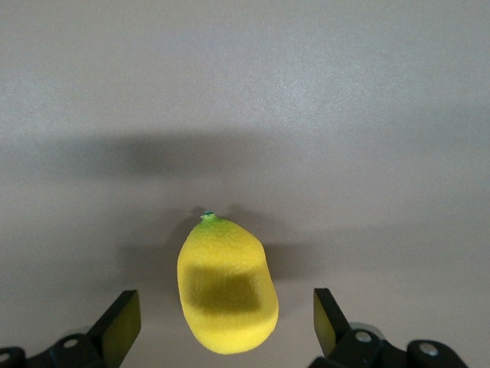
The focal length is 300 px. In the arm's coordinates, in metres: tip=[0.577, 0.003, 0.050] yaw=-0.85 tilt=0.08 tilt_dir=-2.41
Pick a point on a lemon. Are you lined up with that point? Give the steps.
Lemon: at (228, 298)
Where the gripper would land: (227, 292)
Error right in the image ≈ 0.000 m
Error up in the image ≈ -0.004 m
Image right, in the arm's axes = (cos(yaw), sin(yaw)) = (cos(-0.85), sin(-0.85)) = (0.660, -0.751)
Image up, in the arm's axes = (-sin(yaw), cos(yaw)) = (0.751, 0.660)
Move = error right · image right + error up · image up = 0.000 · (0.660, -0.751) + (-0.004) · (0.751, 0.660) = (-0.003, -0.003) m
Target = tip + move = (0.577, 0.003) + (-0.003, -0.003) = (0.574, 0.000) m
Distance to move = √((-0.003)² + (-0.003)²) = 0.004 m
Lined up (within 0.02 m)? 0.004 < 0.02, so yes
